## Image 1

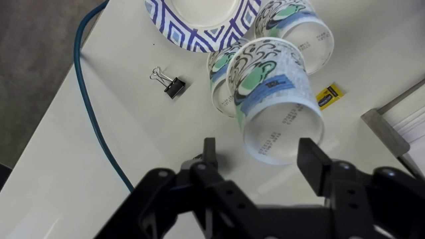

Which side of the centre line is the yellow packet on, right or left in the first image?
right

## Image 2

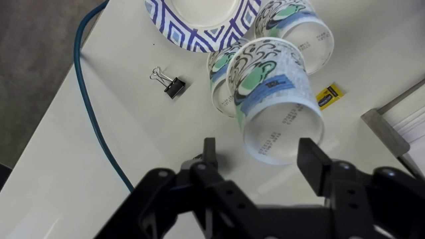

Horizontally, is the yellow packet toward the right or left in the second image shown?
right

